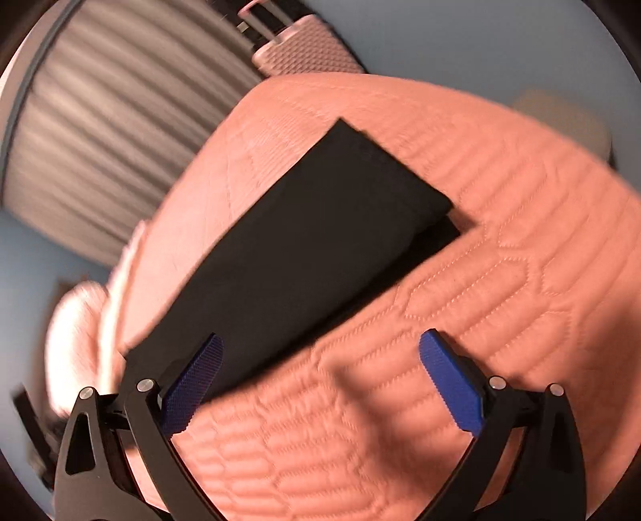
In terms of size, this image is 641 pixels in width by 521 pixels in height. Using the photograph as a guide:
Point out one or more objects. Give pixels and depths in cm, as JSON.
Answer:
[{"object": "pants", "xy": [321, 241], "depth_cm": 21.7}]

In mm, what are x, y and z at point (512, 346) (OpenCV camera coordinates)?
(103, 46, 96)

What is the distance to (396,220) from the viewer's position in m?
0.176

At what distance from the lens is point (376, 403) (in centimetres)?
13.2

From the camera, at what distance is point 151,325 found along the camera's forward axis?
47.3 centimetres

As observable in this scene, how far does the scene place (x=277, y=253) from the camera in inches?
9.78

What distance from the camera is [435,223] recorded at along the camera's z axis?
0.511 feet

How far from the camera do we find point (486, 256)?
0.128 metres

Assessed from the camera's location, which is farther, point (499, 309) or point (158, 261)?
point (158, 261)

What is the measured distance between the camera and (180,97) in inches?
45.43

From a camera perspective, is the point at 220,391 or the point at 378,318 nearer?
the point at 378,318

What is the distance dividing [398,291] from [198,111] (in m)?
1.753

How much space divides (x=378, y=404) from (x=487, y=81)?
38.16 inches

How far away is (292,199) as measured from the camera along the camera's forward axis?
0.274 m

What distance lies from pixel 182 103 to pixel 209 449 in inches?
70.37

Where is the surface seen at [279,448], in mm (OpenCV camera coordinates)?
(-34, 154, 157)

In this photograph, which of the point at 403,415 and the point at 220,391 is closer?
the point at 403,415

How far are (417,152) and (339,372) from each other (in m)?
0.197
